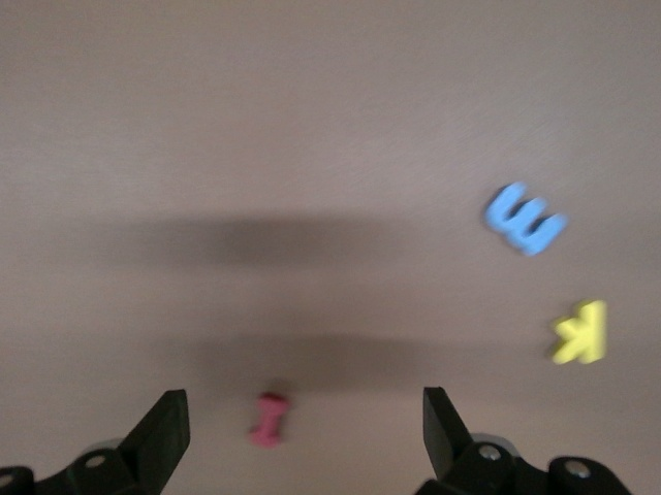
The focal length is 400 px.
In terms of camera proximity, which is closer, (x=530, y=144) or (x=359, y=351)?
(x=530, y=144)

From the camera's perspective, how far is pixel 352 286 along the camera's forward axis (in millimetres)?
233

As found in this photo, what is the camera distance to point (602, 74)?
0.205m

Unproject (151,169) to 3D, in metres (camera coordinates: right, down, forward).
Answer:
(-0.108, -0.047, 0.237)

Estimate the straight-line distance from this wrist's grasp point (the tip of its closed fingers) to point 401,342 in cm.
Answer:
8.7

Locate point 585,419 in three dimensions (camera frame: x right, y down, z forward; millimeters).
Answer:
(145, 98, 228)

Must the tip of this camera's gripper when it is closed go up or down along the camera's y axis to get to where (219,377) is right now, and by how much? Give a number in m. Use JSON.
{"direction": "down", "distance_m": 0.021}

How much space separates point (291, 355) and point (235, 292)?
51mm

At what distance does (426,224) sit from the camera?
224 mm

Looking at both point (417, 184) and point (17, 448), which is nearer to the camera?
point (417, 184)

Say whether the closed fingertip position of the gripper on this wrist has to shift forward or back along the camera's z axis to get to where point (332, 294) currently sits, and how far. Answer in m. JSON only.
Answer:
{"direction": "forward", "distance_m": 0.071}

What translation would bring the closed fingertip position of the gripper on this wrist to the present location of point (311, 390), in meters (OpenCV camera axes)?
(-0.002, 0.026, 0.079)

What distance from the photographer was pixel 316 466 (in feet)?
0.818

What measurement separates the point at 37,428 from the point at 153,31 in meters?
0.268

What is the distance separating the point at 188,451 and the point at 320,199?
184 millimetres

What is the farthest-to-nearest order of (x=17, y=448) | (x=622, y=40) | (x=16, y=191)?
1. (x=17, y=448)
2. (x=16, y=191)
3. (x=622, y=40)

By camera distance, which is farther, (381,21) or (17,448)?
(17,448)

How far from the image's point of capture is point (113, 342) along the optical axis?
254mm

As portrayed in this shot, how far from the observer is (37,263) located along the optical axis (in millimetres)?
253

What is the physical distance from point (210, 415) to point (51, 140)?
0.645ft

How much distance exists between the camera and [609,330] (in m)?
0.220

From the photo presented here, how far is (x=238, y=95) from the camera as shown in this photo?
0.742ft

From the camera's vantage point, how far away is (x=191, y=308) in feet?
0.805

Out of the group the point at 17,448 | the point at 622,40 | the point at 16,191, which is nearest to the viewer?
the point at 622,40

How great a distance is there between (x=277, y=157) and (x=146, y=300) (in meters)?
0.121

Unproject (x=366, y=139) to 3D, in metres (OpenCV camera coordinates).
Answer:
(0.019, -0.061, 0.222)

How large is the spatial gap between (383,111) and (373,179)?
0.037 m
